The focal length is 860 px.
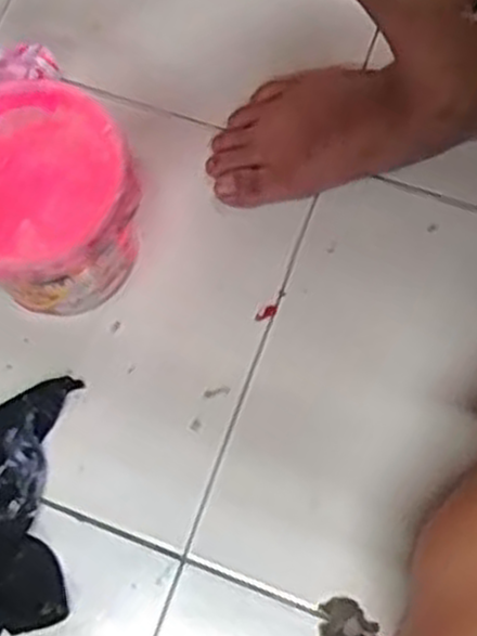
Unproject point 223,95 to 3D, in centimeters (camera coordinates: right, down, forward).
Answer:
(-1.2, -18.2, 69.2)

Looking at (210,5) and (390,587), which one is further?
(210,5)

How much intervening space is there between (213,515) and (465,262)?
0.250m

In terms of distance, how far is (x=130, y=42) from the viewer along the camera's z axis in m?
0.696

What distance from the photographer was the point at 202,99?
0.688 meters

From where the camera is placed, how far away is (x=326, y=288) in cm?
62.4

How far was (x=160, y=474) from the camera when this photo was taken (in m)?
0.583

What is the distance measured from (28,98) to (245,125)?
0.181 m

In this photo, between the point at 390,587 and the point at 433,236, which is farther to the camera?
the point at 433,236

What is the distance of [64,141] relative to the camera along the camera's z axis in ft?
1.719

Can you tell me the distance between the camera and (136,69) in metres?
0.693

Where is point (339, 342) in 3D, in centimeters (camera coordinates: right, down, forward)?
(7.1, 1.6, 61.3)

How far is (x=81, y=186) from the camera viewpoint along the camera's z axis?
50.9 cm

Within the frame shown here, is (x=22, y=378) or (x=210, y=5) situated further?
(x=210, y=5)

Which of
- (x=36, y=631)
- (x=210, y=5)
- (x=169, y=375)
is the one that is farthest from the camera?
(x=210, y=5)

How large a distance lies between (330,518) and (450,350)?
0.465 ft

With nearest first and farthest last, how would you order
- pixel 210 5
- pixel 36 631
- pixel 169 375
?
pixel 36 631, pixel 169 375, pixel 210 5

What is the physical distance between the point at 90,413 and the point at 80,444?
0.022m

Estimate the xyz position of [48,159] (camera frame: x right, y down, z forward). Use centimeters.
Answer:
(-11.7, -9.7, 52.0)

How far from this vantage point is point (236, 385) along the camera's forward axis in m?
0.600

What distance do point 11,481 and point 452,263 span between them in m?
0.339

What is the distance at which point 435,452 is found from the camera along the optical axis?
0.590 metres

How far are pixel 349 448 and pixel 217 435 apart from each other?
0.292 feet
